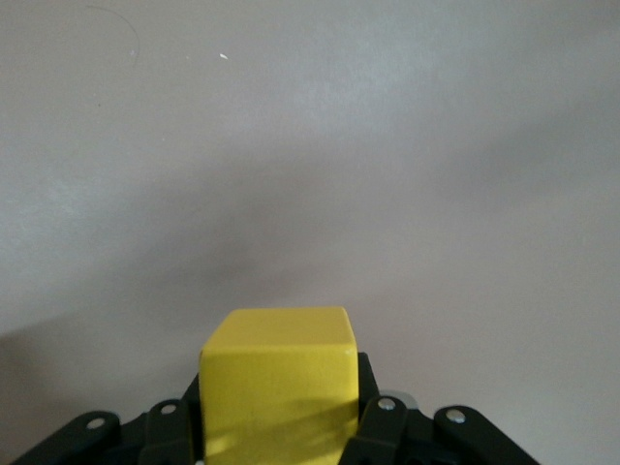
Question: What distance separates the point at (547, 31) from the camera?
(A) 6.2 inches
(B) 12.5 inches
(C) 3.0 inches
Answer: B

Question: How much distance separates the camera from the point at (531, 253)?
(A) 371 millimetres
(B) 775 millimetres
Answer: A

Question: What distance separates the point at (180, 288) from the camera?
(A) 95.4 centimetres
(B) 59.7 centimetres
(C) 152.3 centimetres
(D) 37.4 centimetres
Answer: D

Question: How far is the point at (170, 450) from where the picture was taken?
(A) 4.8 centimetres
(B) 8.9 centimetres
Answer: B

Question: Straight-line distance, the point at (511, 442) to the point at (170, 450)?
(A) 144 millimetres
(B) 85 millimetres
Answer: B

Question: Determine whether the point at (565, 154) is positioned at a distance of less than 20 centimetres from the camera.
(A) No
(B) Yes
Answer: A

